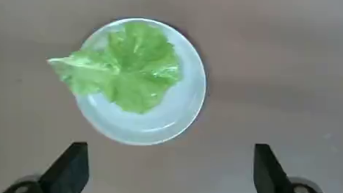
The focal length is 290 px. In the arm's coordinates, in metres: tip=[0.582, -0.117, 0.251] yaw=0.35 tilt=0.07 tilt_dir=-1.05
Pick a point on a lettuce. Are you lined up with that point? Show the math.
Lettuce: at (122, 65)
Spot straight below the gripper: (182, 56)
Error right in the image ≈ -0.083 m
Error up in the image ≈ -0.010 m
Image right, in the arm's axes = (cos(yaw), sin(yaw)) = (cos(0.35), sin(0.35)) = (0.939, 0.343)
Image up, in the arm's axes = (-sin(yaw), cos(yaw)) = (-0.343, 0.939)
Move = error right * image right + error up * image up = -0.083 * (0.939, 0.343) + (-0.010) * (-0.343, 0.939) = (-0.075, -0.038) m
New position = tip + move = (0.582, -0.117) + (-0.075, -0.038) = (0.507, -0.155) m
Length of the move = sqrt((-0.075)^2 + (-0.038)^2) = 0.084 m
Lined up (within 0.02 m)? 0.084 >= 0.02, so no
